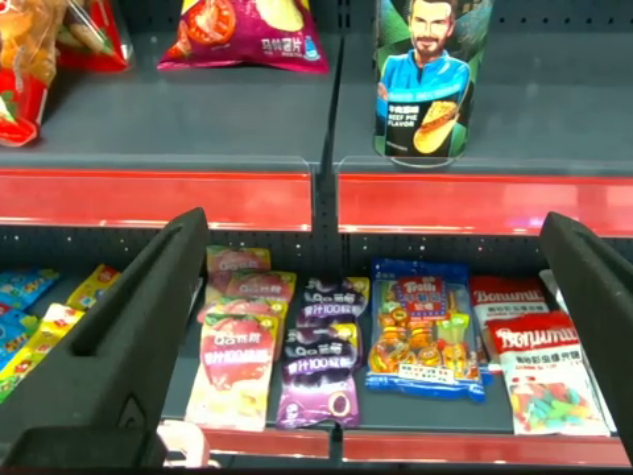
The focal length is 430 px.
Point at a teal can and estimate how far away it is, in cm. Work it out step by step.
Pixel: (431, 79)
Edges: (377, 82), (473, 83)
Apparent size = √((473 − 377)² + (83 − 82)²) = 96 px
Real size ≈ 5.8 cm
Distance from the camera = focal length × real size / apparent size = 430 × 5.8 / 96 = 26.0 cm
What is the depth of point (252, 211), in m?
0.289
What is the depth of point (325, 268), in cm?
73.9
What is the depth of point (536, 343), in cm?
61.1
